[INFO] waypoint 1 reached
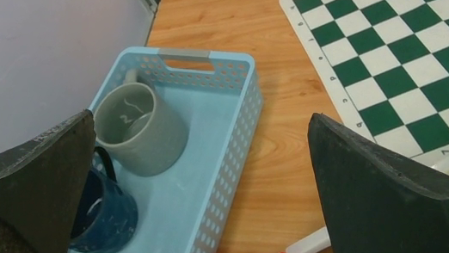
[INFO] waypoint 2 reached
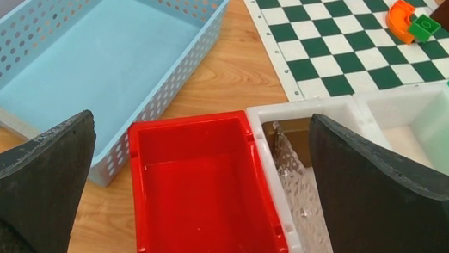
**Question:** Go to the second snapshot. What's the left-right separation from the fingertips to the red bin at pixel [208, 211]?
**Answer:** 0.5 cm to the right or so.

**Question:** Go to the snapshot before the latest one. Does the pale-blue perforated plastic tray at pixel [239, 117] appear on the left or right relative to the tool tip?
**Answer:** Hmm, right.

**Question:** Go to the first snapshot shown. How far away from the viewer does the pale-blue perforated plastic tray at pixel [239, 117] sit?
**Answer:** It's 40.7 cm away.

